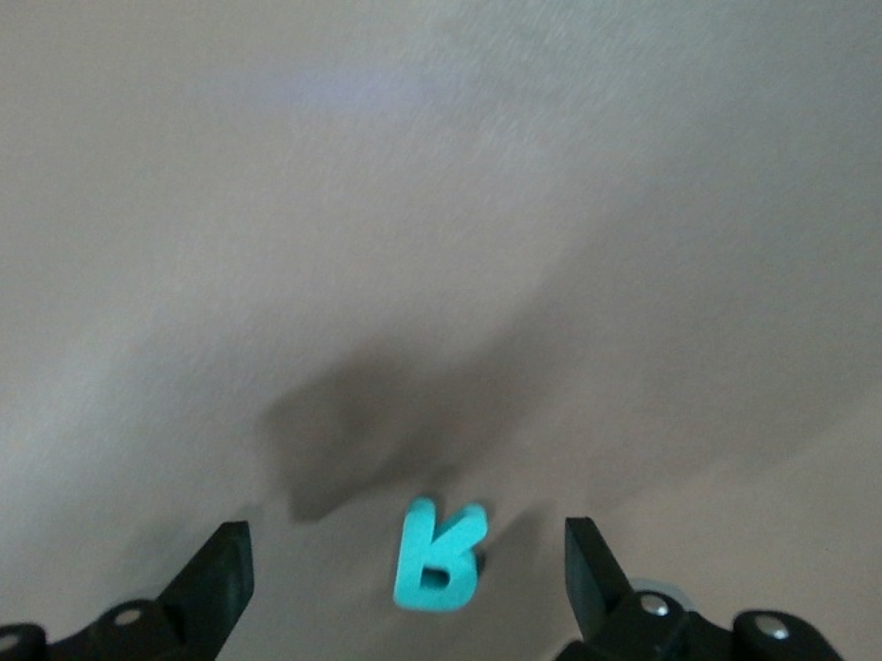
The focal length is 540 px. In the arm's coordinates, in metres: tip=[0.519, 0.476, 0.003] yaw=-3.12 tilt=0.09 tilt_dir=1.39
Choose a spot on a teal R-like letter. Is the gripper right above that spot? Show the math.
Teal R-like letter: at (438, 555)
Going straight down, the gripper lands at: (408, 526)
Error right in the picture ≈ 0.009 m
Error up in the picture ≈ -0.008 m
Picture right, in the arm's axes = (cos(yaw), sin(yaw)) = (cos(-3.12), sin(-3.12)) = (-1.000, -0.022)
Picture up, in the arm's axes = (-sin(yaw), cos(yaw)) = (0.022, -1.000)
Move = error right × picture right + error up × picture up = 0.009 × (-1.000, -0.022) + (-0.008) × (0.022, -1.000) = (-0.009, 0.008) m
Target = tip + move = (0.519, 0.476) + (-0.009, 0.008) = (0.510, 0.484) m
Length of the move = √((-0.009)² + 0.008²) = 0.012 m
Lined up (within 0.02 m)? 0.012 < 0.02, so yes
